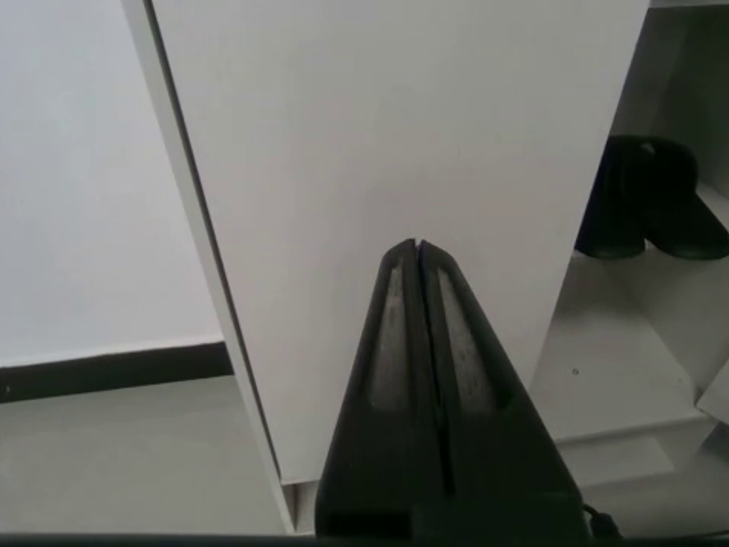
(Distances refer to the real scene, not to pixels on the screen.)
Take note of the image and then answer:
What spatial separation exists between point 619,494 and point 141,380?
0.791 meters

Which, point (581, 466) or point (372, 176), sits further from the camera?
point (581, 466)

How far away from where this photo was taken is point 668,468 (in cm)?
75.2

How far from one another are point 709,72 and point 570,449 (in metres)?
0.559

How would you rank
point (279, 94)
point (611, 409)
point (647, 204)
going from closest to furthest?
1. point (279, 94)
2. point (647, 204)
3. point (611, 409)

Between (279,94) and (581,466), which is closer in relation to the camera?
(279,94)

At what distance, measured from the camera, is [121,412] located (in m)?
0.824

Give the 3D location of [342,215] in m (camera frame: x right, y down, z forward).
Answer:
(-0.016, -0.044, 0.379)

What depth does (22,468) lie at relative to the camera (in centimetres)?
76.0

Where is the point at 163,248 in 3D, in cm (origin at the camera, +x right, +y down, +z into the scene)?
(-28.2, -3.4, 70.7)

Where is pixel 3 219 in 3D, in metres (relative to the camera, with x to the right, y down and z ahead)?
(-0.458, -0.068, 0.640)

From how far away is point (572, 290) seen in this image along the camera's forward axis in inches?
32.46

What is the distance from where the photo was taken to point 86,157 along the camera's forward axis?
1.978 feet

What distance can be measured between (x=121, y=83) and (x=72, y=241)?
0.241m

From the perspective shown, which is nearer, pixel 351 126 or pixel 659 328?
pixel 351 126

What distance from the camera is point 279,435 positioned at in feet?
1.875

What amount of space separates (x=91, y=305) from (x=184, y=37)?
0.591m

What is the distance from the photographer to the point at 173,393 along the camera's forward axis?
2.803 feet

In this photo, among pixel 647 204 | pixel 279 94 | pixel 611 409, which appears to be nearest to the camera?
pixel 279 94

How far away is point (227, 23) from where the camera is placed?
278 mm

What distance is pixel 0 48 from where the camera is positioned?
20.30 inches

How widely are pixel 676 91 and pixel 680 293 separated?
28.7 centimetres

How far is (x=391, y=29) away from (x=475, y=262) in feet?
0.677
